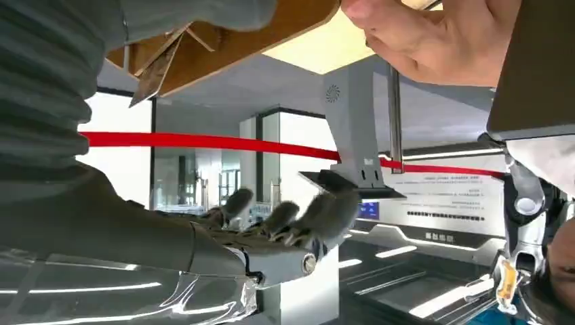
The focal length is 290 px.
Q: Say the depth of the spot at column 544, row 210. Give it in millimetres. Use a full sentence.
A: The spot at column 544, row 210 sits 1411 mm from the camera.
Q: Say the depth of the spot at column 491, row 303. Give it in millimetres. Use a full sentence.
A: The spot at column 491, row 303 sits 4181 mm from the camera.
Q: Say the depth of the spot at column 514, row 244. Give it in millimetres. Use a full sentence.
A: The spot at column 514, row 244 sits 1506 mm from the camera.
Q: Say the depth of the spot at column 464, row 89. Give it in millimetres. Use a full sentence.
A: The spot at column 464, row 89 sits 3172 mm from the camera.
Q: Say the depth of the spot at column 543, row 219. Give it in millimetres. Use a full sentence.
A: The spot at column 543, row 219 sits 1404 mm from the camera.
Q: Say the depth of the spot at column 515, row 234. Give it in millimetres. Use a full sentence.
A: The spot at column 515, row 234 sits 1503 mm from the camera.
